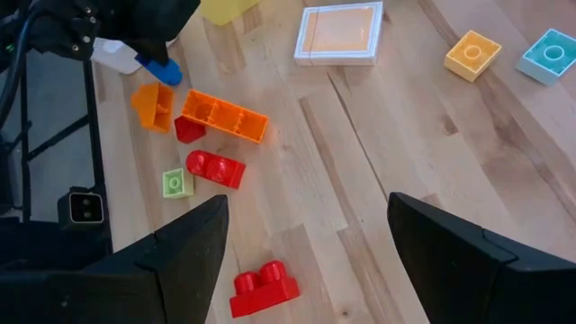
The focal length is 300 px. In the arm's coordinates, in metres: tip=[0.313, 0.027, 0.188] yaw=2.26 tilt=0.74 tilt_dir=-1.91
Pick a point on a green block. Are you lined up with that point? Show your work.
Green block: pixel (176, 178)
Where the gripper would land, going straight down: (385, 227)
Error right in the picture ≈ -0.237 m
Error up in the picture ≈ 0.060 m
Picture right, in the arm's axes = (cos(yaw), sin(yaw)) = (cos(2.26), sin(2.26)) = (-0.636, 0.772)
Picture up, in the arm's axes = (-sin(yaw), cos(yaw)) = (-0.772, -0.636)
Move = error right · picture right + error up · picture up = -0.237 · (-0.636, 0.772) + 0.060 · (-0.772, -0.636) = (0.104, -0.221) m
Goal = tip + move = (0.313, 0.027) + (0.104, -0.221) = (0.417, -0.194) m
Distance to move = √(0.104² + (-0.221)²) = 0.244 m
Lined up (within 0.02 m)? 0.244 ≥ 0.02, so no
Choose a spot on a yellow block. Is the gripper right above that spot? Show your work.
Yellow block: pixel (472, 54)
Where the gripper would land, going straight down: (385, 227)
Error right in the picture ≈ 0.092 m
Error up in the picture ≈ 0.151 m
Picture right, in the arm's axes = (cos(yaw), sin(yaw)) = (cos(2.26), sin(2.26)) = (-0.636, 0.772)
Picture up, in the arm's axes = (-sin(yaw), cos(yaw)) = (-0.772, -0.636)
Move = error right · picture right + error up · picture up = 0.092 · (-0.636, 0.772) + 0.151 · (-0.772, -0.636) = (-0.175, -0.025) m
Goal = tip + move = (0.313, 0.027) + (-0.175, -0.025) = (0.138, 0.002) m
Distance to move = √((-0.175)² + (-0.025)²) = 0.177 m
Lined up (within 0.02 m)? 0.177 ≥ 0.02, so no
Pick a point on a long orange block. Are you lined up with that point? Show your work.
Long orange block: pixel (207, 111)
Where the gripper would land, going straight down: (385, 227)
Error right in the picture ≈ -0.183 m
Error up in the picture ≈ 0.134 m
Picture right, in the arm's axes = (cos(yaw), sin(yaw)) = (cos(2.26), sin(2.26)) = (-0.636, 0.772)
Picture up, in the arm's axes = (-sin(yaw), cos(yaw)) = (-0.772, -0.636)
Move = error right · picture right + error up · picture up = -0.183 · (-0.636, 0.772) + 0.134 · (-0.772, -0.636) = (0.013, -0.227) m
Goal = tip + move = (0.313, 0.027) + (0.013, -0.227) = (0.326, -0.200) m
Distance to move = √(0.013² + (-0.227)²) = 0.227 m
Lined up (within 0.02 m)? 0.227 ≥ 0.02, so no
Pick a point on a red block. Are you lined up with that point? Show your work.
Red block: pixel (266, 289)
Where the gripper would land, going straight down: (385, 227)
Error right in the picture ≈ -0.107 m
Error up in the picture ≈ -0.058 m
Picture right, in the arm's axes = (cos(yaw), sin(yaw)) = (cos(2.26), sin(2.26)) = (-0.636, 0.772)
Picture up, in the arm's axes = (-sin(yaw), cos(yaw)) = (-0.772, -0.636)
Move = error right · picture right + error up · picture up = -0.107 · (-0.636, 0.772) + (-0.058) · (-0.772, -0.636) = (0.113, -0.046) m
Goal = tip + move = (0.313, 0.027) + (0.113, -0.046) = (0.426, -0.019) m
Distance to move = √(0.113² + (-0.046)²) = 0.122 m
Lined up (within 0.02 m)? 0.122 ≥ 0.02, so no
